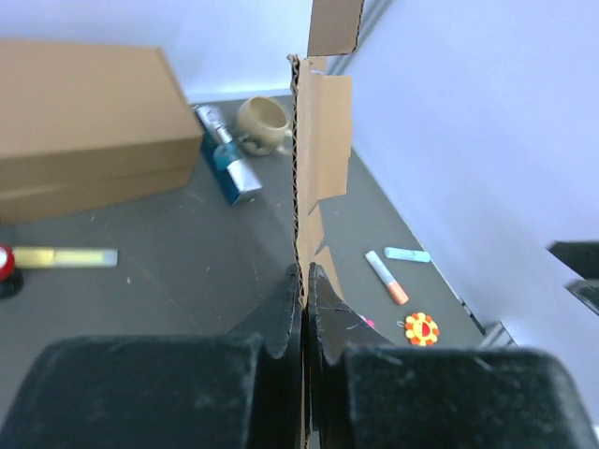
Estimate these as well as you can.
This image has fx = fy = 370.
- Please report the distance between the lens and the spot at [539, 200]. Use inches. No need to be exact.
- It's 27 in away.
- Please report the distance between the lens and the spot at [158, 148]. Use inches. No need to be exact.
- It's 20 in away.
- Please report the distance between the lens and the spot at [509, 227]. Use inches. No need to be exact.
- It's 29 in away.
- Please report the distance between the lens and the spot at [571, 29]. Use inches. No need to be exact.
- It's 23 in away.
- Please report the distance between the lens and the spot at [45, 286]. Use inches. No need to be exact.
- It's 18 in away.
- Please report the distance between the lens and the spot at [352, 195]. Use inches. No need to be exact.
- It's 32 in away.
